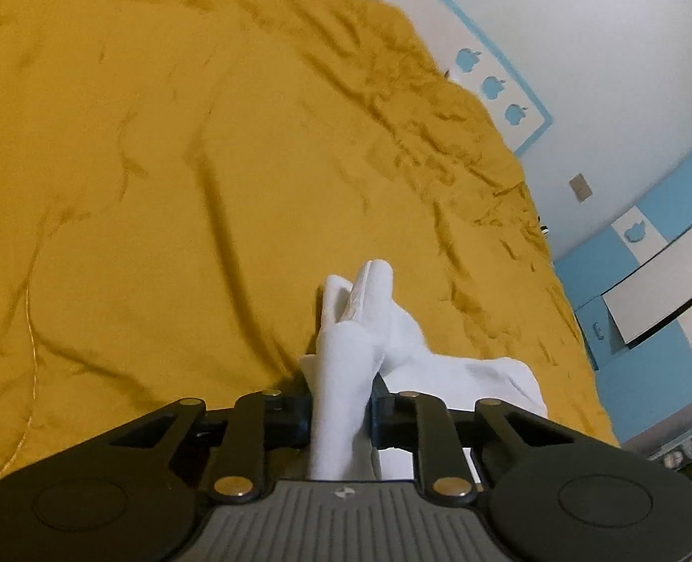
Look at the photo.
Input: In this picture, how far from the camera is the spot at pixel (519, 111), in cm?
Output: About 146cm.
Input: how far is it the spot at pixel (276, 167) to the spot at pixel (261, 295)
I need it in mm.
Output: About 139mm.
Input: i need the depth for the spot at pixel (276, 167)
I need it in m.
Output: About 0.30m.
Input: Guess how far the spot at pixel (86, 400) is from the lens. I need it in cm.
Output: About 11cm.
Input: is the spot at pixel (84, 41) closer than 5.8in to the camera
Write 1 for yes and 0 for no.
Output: 0
